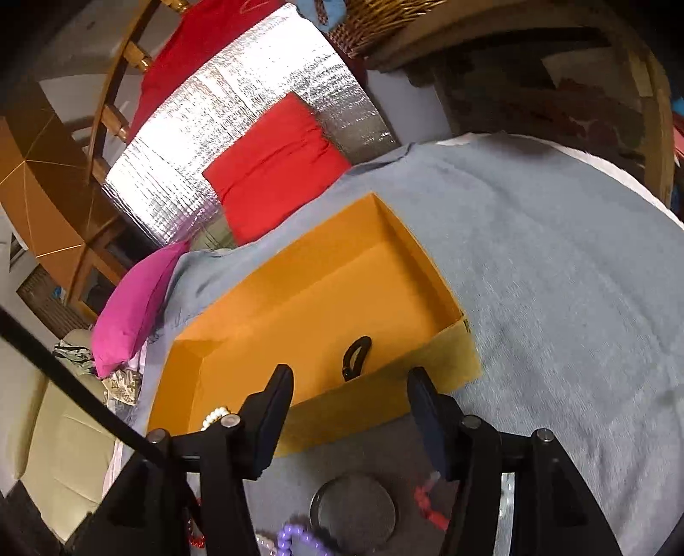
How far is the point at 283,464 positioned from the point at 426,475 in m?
0.12

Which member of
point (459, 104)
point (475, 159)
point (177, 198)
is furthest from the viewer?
point (177, 198)

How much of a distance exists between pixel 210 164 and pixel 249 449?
36.80 inches

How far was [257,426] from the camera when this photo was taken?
7.6 cm

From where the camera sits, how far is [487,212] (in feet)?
0.74

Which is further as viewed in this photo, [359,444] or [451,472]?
[359,444]

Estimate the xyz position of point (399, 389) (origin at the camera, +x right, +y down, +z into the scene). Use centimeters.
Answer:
(2.9, 4.8, 13.6)

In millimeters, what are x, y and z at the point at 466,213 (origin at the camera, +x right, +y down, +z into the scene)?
(125, -92, 243)

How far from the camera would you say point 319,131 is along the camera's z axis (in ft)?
2.09

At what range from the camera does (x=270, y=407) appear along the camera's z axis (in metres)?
0.09

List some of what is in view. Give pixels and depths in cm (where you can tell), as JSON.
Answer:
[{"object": "black clip", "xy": [356, 357], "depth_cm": 20.9}, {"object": "round metal ring", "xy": [354, 511]}]

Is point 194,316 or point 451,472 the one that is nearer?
point 451,472

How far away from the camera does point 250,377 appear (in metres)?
0.28

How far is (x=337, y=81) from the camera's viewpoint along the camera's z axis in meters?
0.60

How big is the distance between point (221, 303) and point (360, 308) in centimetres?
19.1

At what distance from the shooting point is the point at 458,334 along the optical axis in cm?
11.4

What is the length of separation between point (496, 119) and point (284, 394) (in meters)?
0.91

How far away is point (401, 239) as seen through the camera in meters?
0.26
